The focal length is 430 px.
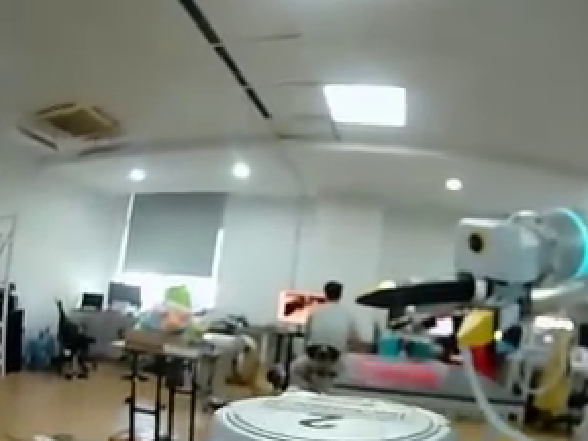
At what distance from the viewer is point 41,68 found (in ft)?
9.420

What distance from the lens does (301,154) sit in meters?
4.293

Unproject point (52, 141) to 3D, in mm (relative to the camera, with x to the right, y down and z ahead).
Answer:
(-2692, -1038, 4309)

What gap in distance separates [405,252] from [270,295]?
1.707 meters

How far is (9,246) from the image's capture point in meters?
4.161

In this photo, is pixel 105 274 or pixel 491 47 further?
pixel 105 274

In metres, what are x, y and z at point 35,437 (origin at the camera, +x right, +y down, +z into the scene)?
(-1.764, 1.295, 2.229)

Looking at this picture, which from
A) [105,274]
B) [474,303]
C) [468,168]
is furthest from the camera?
[105,274]

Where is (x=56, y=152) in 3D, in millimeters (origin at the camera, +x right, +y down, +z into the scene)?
(-2815, -975, 4614)

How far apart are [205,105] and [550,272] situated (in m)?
3.552

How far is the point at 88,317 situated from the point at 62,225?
4.124 ft

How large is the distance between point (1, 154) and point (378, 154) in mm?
4211

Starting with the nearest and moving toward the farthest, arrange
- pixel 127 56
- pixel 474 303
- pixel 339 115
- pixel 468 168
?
1. pixel 474 303
2. pixel 127 56
3. pixel 339 115
4. pixel 468 168

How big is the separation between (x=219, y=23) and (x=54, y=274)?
3992 millimetres

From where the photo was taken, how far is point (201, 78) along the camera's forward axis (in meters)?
3.192

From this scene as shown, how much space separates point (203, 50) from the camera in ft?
9.184

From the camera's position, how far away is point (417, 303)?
469 mm

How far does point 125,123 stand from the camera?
158.52 inches

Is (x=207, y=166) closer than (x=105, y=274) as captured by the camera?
Yes

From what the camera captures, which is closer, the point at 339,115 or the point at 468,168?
the point at 339,115

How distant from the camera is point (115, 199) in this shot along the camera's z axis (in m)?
5.955

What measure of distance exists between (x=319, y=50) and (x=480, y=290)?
8.420 ft

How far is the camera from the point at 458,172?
4146 mm
